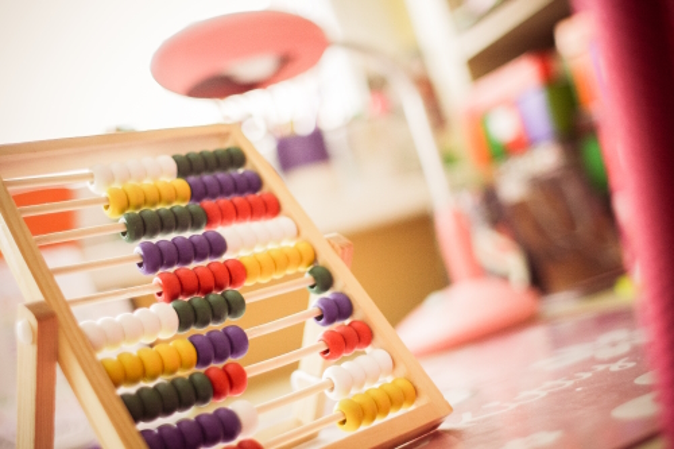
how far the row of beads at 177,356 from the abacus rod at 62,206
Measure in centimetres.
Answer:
19.3cm
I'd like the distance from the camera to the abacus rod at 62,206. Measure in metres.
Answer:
0.858m
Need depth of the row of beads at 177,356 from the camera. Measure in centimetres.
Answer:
78.8cm
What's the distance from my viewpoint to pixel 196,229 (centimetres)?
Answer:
89.7cm
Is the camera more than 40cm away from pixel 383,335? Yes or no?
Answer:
yes
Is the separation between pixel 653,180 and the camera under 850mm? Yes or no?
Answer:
yes
